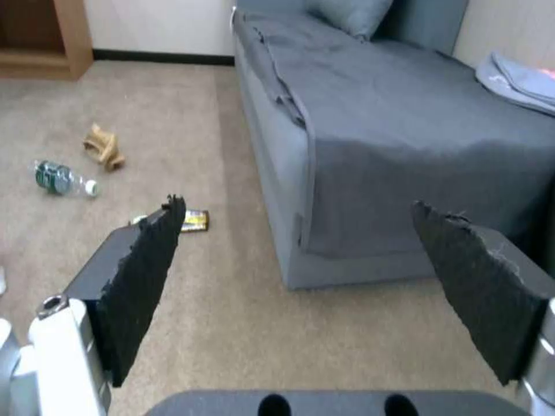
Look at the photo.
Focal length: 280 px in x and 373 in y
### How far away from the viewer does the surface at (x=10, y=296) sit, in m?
0.570

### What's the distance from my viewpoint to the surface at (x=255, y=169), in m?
1.003

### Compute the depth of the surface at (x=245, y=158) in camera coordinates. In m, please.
1.047

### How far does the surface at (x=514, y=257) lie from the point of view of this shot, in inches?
3.5

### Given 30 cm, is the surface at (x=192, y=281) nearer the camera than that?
no

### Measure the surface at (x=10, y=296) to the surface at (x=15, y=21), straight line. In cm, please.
146.0

